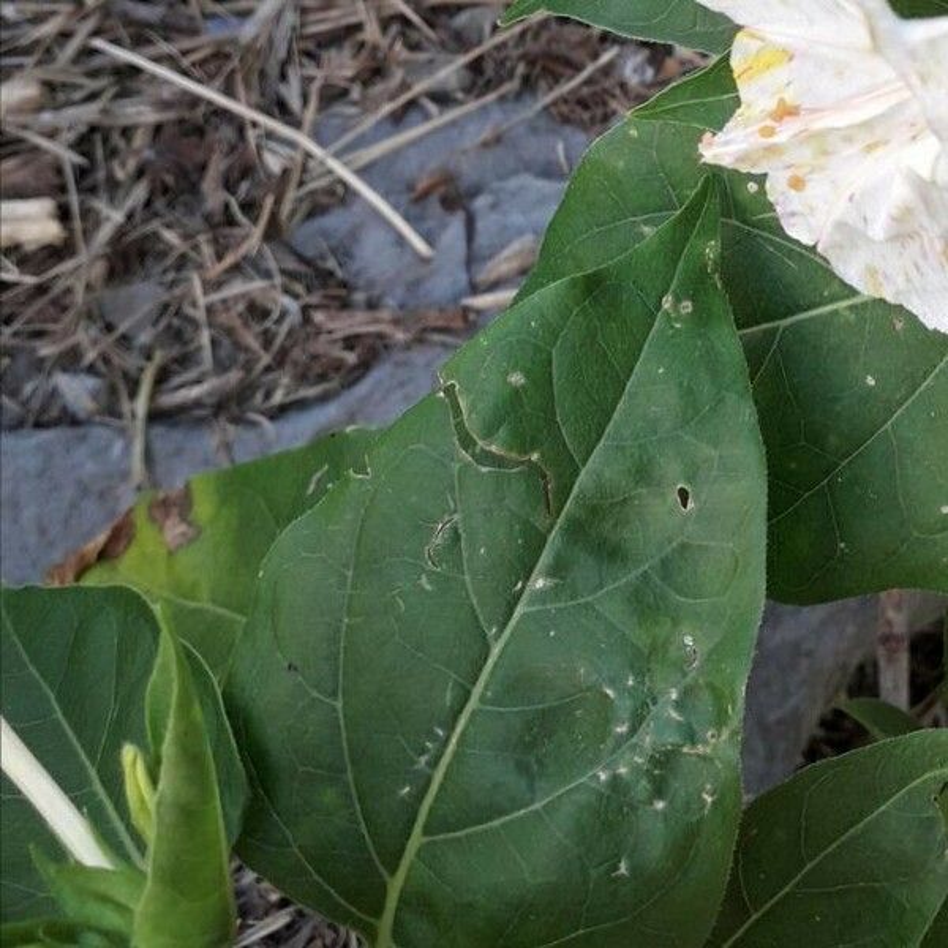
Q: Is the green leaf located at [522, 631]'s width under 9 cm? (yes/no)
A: Yes.
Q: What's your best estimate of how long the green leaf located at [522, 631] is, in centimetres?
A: That's around 8.7 cm.
